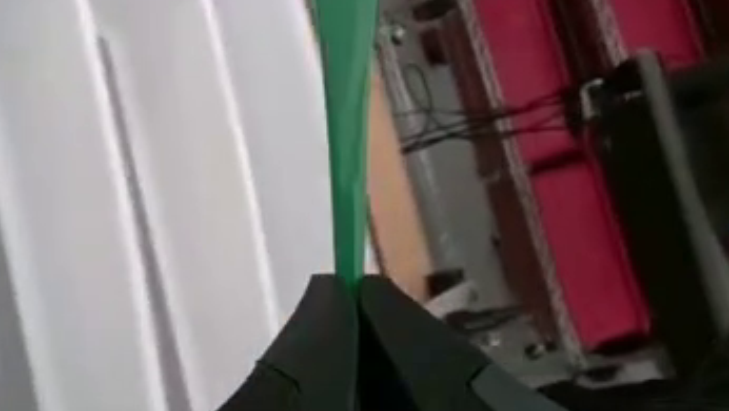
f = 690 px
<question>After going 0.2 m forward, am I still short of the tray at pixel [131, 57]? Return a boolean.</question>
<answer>False</answer>
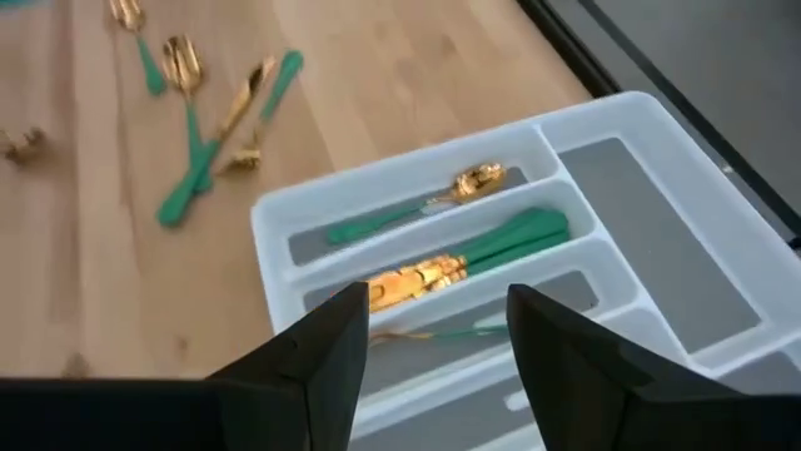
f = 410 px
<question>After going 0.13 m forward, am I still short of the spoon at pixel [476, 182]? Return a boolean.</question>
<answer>True</answer>
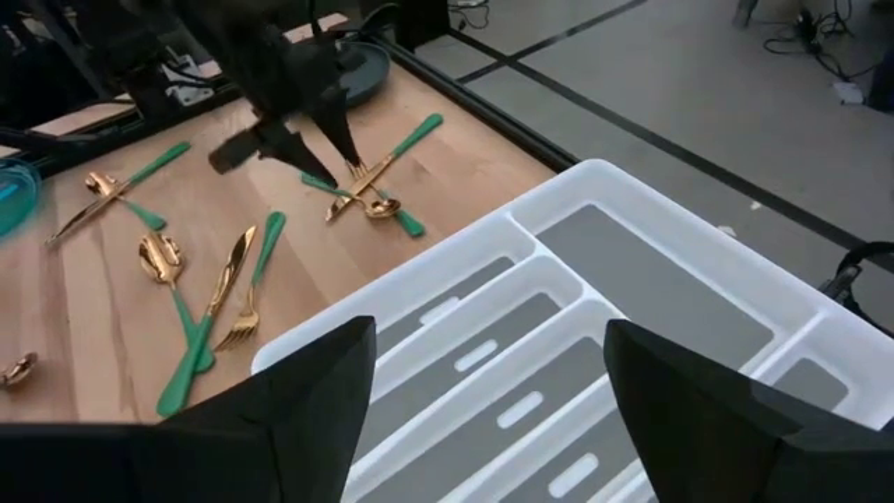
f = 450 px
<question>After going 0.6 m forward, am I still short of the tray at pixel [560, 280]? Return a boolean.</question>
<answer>False</answer>
